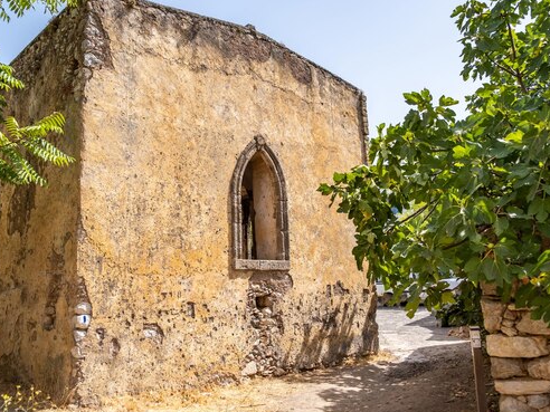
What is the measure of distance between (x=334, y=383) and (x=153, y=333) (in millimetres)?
2745

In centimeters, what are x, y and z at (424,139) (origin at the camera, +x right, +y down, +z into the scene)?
(117, -53, 417)

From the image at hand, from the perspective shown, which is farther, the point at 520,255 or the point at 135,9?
the point at 135,9

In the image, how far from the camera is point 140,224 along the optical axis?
6721 mm

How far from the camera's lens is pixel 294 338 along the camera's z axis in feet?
27.0

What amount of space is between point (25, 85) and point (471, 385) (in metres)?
7.61

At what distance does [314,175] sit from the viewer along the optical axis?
922 centimetres

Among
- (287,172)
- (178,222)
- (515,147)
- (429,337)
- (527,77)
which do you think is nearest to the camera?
(515,147)

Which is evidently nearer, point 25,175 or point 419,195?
point 419,195

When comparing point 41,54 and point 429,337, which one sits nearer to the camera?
point 41,54

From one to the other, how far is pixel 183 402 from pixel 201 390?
540 millimetres

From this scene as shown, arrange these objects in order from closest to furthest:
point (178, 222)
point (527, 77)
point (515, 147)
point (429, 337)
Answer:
point (515, 147), point (527, 77), point (178, 222), point (429, 337)

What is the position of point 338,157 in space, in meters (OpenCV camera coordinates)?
(1.17, -0.89, 9.82)

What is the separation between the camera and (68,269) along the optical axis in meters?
6.25

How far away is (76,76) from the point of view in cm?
664

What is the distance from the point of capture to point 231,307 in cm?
748

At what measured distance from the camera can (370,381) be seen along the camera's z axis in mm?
7832

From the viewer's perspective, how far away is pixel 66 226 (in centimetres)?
640

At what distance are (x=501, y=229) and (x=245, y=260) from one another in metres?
4.85

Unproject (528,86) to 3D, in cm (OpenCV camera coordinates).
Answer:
(236, -112, 497)

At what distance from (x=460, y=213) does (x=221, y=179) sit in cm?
480

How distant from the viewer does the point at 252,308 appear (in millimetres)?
7720

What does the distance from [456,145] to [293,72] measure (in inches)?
223
